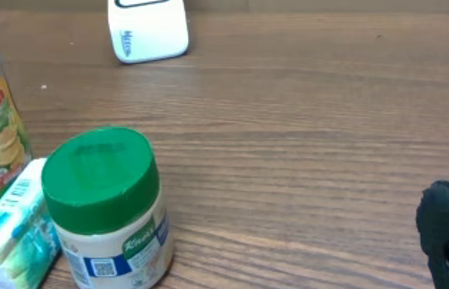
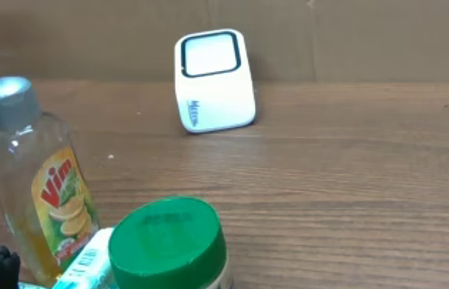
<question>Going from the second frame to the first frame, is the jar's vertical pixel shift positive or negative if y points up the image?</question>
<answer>positive</answer>
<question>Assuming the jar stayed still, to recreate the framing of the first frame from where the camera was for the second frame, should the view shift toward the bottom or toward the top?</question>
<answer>toward the bottom</answer>
